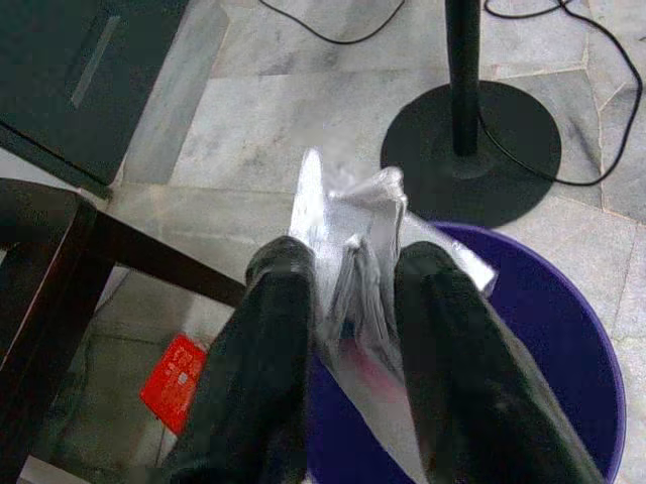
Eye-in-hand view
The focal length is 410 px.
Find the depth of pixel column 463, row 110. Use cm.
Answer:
Maybe 58.4 cm.
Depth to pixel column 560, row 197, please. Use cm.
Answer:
Estimated at 63.4 cm.
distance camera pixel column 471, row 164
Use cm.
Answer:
Approximately 67.7 cm.
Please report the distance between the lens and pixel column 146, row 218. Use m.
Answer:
Approximately 0.876 m.
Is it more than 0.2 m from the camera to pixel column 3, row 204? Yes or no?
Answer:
Yes.
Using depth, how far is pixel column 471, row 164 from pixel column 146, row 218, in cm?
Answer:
Estimated: 66.0 cm.
